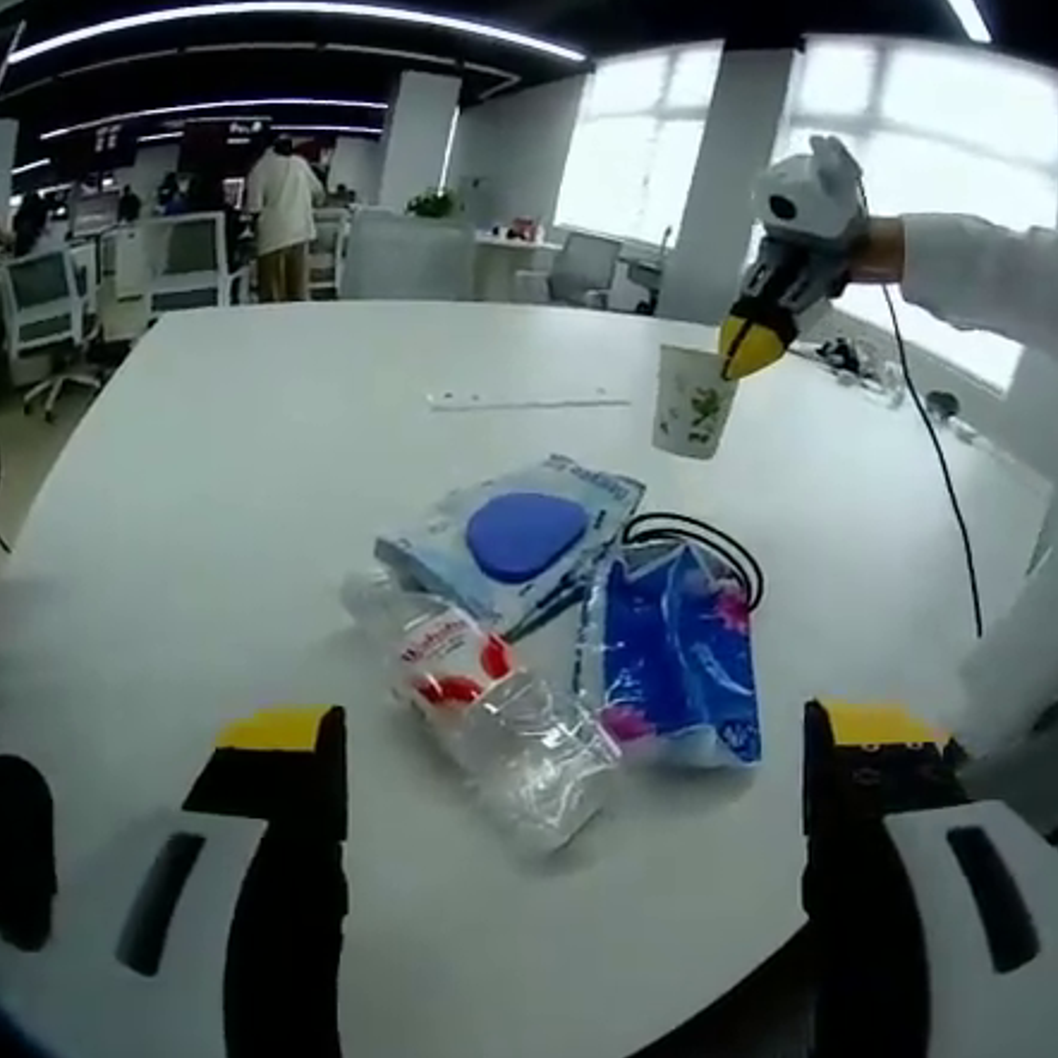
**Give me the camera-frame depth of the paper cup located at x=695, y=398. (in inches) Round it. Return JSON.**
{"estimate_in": 14}

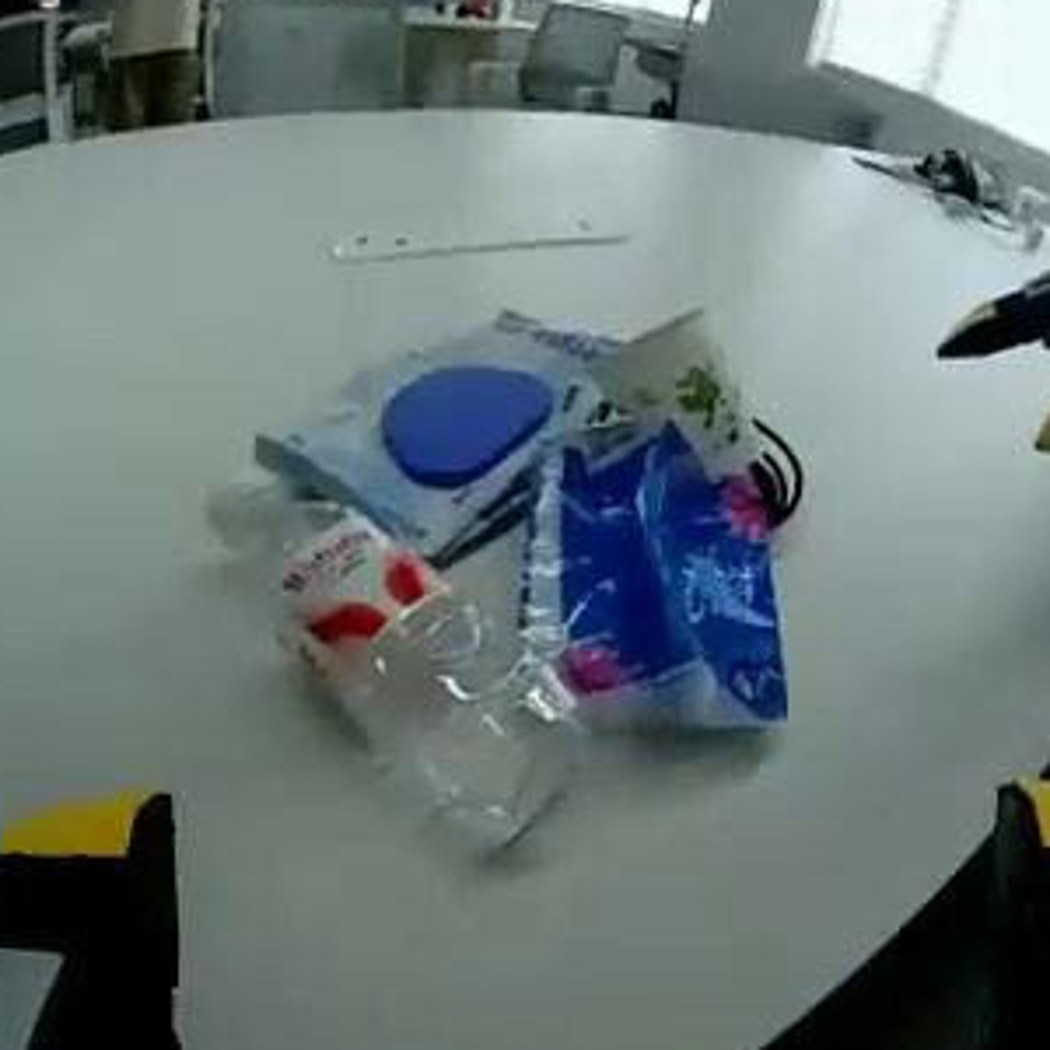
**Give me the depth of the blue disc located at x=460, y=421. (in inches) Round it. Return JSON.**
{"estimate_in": 15}

